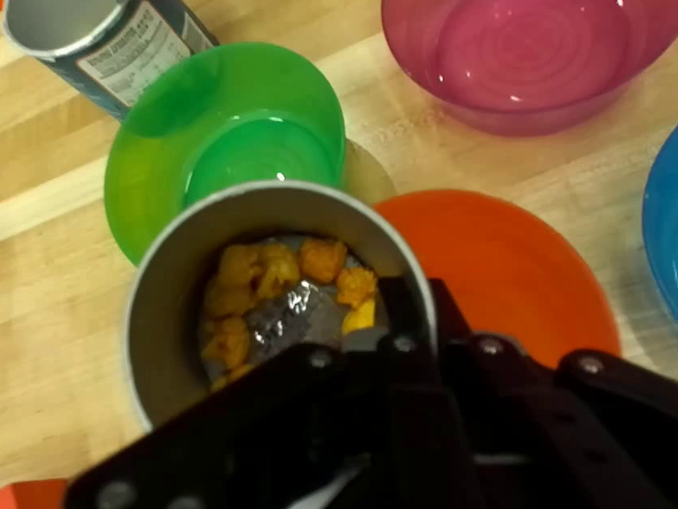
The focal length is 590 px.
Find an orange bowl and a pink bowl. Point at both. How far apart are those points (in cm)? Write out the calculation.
Orange bowl: pixel (439, 224), depth: about 22.4 cm
Pink bowl: pixel (522, 35), depth: about 28.3 cm
Difference in the image plane: about 10.7 cm
Depth difference = 28.3 - 22.4 = 5.9 cm
Straight-line distance = sqrt(difference in the image plane^2 + depth difference^2) = sqrt(10.7^2 + 5.9^2) = 12.2 cm
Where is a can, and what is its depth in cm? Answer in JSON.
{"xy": [110, 40], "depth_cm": 26.4}
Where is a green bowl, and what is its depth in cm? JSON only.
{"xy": [235, 121], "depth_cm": 32.0}
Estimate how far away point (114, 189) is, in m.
0.28
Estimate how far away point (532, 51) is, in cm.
27.9
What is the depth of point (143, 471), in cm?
8.7
